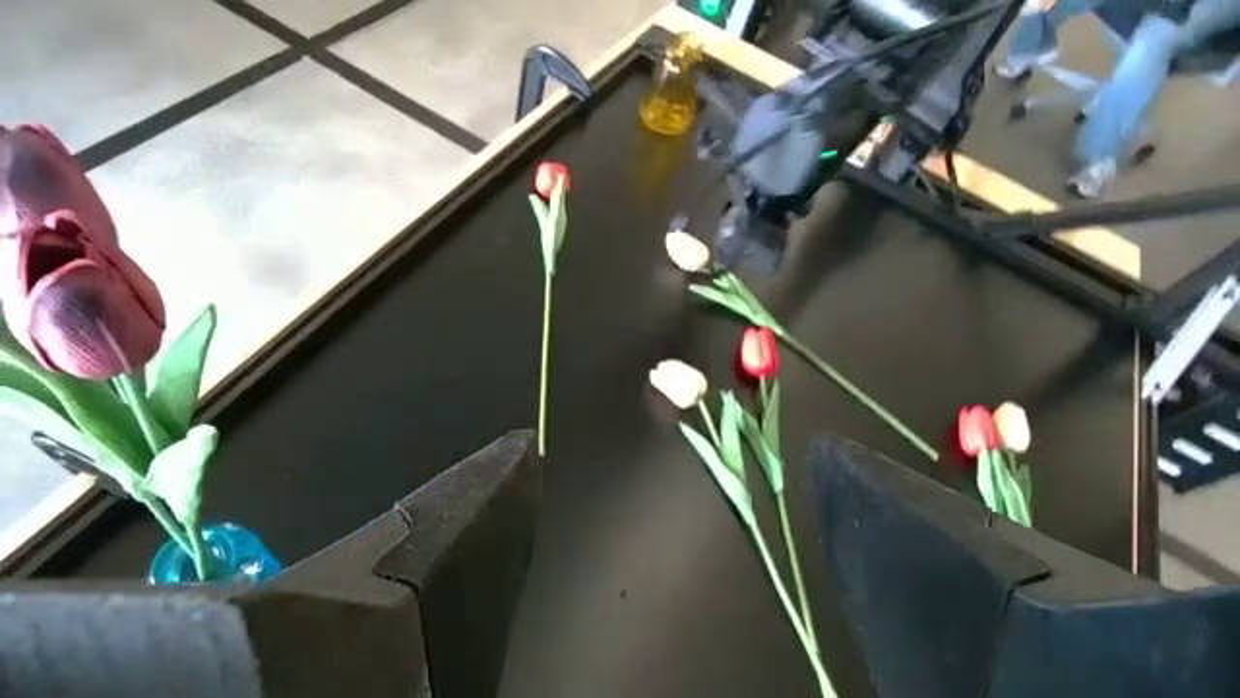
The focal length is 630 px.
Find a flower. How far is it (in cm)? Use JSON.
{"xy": [679, 379], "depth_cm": 55.5}
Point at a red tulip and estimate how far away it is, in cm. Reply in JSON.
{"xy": [760, 342], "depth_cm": 58.9}
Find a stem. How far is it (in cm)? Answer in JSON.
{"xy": [820, 365], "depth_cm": 62.6}
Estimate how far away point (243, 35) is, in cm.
202.3
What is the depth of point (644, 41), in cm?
84.8
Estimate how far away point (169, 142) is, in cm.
171.2
